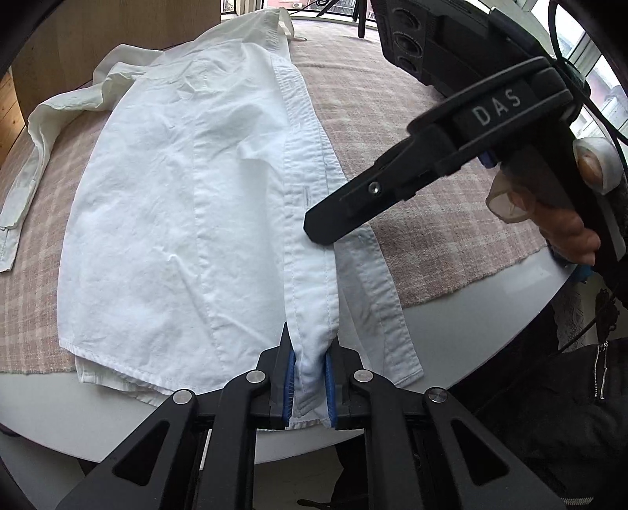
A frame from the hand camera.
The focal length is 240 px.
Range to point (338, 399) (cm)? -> 6.7 cm.
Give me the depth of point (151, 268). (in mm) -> 131 mm.
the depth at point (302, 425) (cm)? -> 13.6 cm.
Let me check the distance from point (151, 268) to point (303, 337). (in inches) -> 4.4 in.
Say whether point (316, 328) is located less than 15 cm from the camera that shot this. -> Yes.
